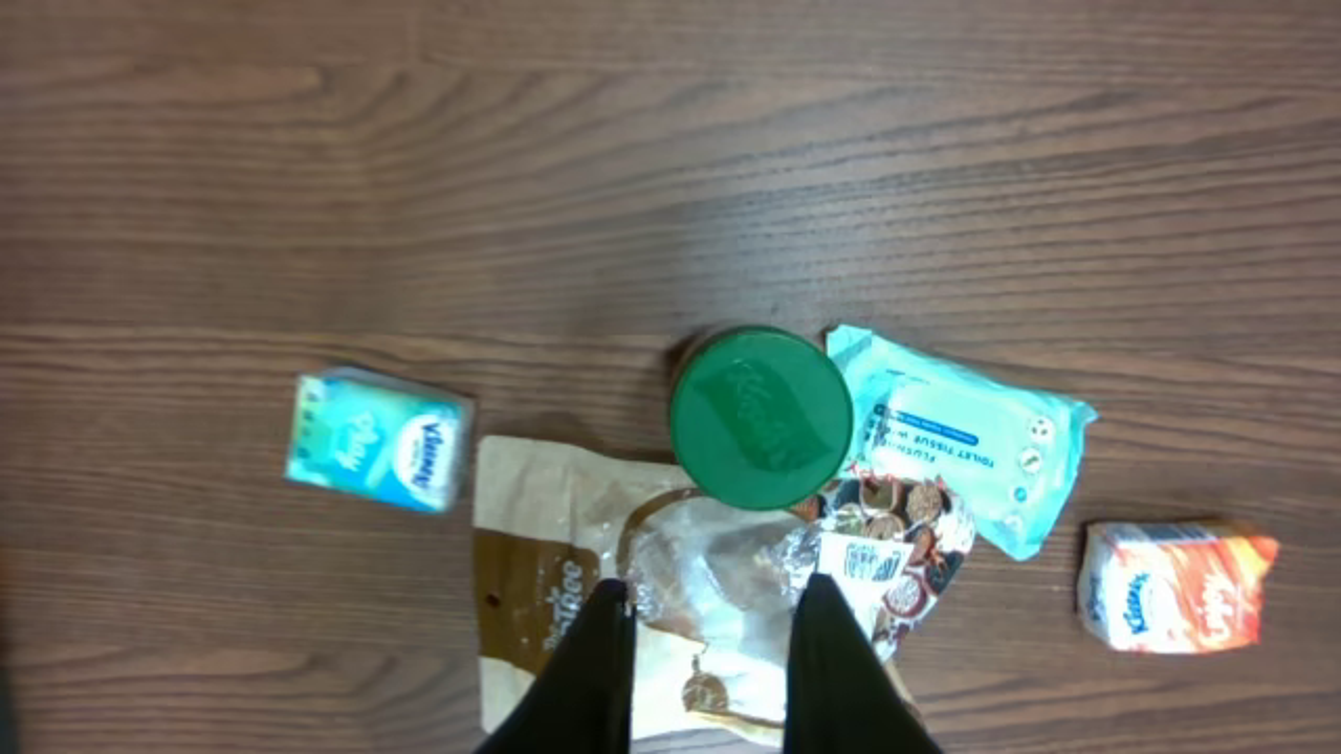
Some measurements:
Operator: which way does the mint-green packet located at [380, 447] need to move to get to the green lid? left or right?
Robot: right
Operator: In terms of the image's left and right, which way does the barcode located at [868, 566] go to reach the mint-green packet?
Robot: left
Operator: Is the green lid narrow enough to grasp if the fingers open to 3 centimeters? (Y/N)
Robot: N.
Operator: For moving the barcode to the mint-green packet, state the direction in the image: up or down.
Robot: up
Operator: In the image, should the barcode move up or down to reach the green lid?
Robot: up
